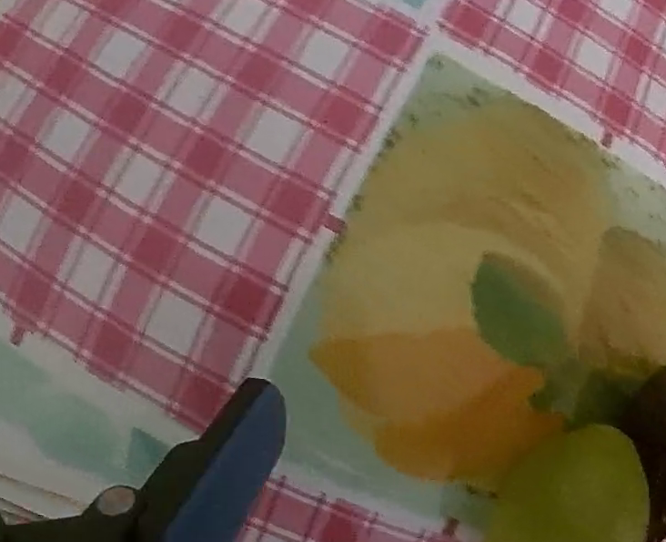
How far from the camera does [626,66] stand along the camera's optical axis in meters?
0.153

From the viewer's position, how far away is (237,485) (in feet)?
0.313

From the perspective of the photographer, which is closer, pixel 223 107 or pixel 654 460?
pixel 654 460

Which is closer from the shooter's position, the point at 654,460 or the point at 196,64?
the point at 654,460

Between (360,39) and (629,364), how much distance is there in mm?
121

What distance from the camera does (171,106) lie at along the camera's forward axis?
0.142 meters

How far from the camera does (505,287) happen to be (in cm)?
14.3

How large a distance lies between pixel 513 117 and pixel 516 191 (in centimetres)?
2.2

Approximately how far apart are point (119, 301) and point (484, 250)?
96 mm

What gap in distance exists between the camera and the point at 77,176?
13.8cm

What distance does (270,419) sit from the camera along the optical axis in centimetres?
11.2

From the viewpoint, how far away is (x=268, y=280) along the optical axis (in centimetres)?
13.9

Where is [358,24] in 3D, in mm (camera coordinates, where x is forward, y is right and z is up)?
(147, 4, 69)

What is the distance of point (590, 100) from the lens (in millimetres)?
149

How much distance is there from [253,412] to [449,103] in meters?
0.096

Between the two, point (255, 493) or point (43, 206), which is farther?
point (43, 206)

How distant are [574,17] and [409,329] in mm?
111

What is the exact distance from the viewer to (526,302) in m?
0.143

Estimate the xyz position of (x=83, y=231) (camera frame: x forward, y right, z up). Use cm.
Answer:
(13.7, -6.7, 0.9)

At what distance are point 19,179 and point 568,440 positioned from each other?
15.8 centimetres

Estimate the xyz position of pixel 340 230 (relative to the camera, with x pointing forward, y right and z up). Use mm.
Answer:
(141, 2, 10)
